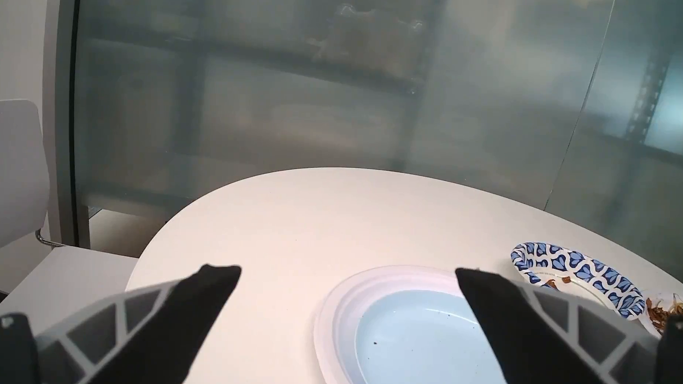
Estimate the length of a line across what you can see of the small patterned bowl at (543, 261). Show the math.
Physical span ≈ 18.2 cm
Edge pixels: (511, 251), (645, 301)
Span in pixels = sqrt((645 - 511)^2 + (301 - 251)^2) = 143 px
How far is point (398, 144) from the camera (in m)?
0.953
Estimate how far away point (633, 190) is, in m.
1.041
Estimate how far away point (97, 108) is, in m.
0.872
